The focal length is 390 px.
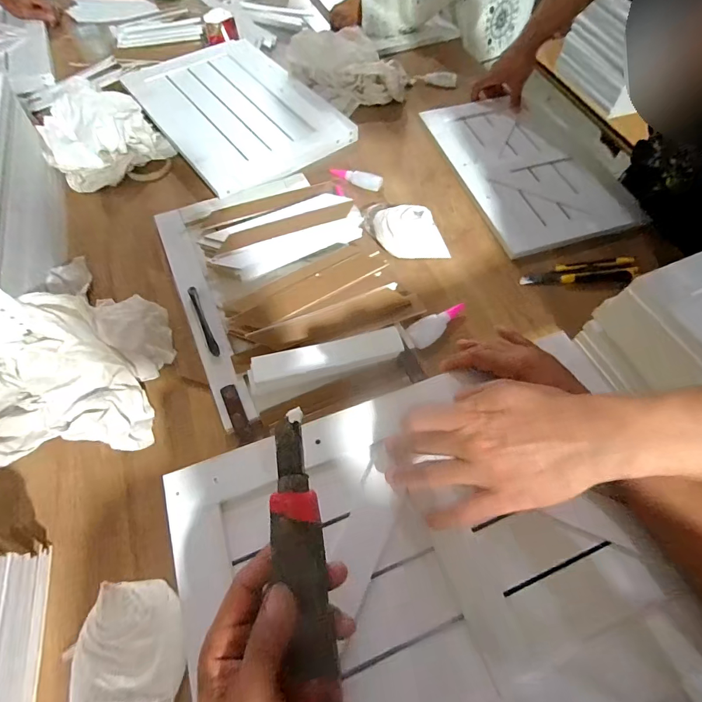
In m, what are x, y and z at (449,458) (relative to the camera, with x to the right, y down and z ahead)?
(0.073, 0.080, 0.289)

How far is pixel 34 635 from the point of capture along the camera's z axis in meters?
0.389

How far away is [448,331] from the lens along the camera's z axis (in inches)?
22.62

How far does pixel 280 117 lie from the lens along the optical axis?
76.4cm

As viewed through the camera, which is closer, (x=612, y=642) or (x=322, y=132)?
(x=612, y=642)

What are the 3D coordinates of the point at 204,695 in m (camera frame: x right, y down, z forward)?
(-0.078, 0.184, 0.213)

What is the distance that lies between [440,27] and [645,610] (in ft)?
4.137

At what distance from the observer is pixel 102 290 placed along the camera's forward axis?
0.606 m

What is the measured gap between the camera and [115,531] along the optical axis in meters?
0.446

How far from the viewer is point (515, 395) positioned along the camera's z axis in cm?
27.7

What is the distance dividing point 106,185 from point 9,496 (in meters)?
0.538

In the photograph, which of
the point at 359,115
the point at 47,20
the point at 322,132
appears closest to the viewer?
the point at 322,132

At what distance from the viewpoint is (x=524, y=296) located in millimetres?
611

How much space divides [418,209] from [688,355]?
40.9 cm

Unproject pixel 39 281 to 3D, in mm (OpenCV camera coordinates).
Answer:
(-424, -95, 542)

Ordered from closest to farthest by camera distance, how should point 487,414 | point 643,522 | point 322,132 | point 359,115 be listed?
point 487,414
point 643,522
point 322,132
point 359,115

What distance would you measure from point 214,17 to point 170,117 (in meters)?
0.393

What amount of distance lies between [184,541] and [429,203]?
2.123 feet

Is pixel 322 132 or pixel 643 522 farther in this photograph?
pixel 322 132

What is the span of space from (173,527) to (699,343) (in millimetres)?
527

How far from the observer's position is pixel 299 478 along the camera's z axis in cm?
24.1

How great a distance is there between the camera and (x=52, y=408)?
491mm
